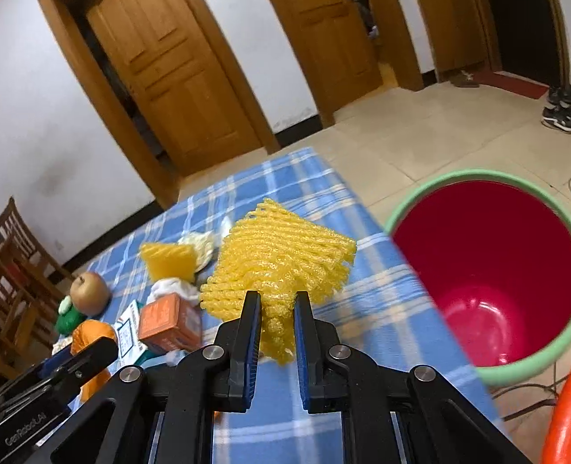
1. Which is at less depth: the orange box at (170,320) or the bin at (490,276)?
the orange box
2. Would you say the surface at (417,60) lies more than 3 ft from where the camera is?
yes
3. How far away does the surface at (429,194) sit from the point where this was shot? Roughly is fine.
~1 ft
4. The surface at (329,10) and the orange box at (170,320): distance? Roughly is fine.
~8 ft
5. Please report the distance between the lens and the surface at (88,88). Roughly is fine.
~4 ft
6. From the camera's point of view, is the surface at (326,137) more than 8.8 ft away?
no
7. Depth to the surface at (329,10), please. Roughly is fine.
~5 ft
